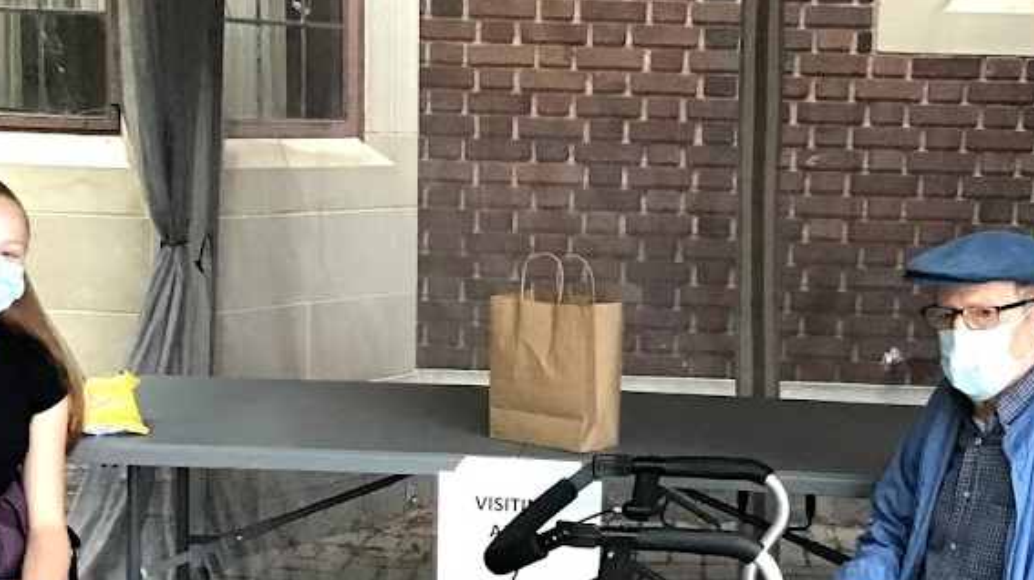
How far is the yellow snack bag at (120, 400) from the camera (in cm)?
328.5
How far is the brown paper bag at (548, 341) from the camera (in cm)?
308.2
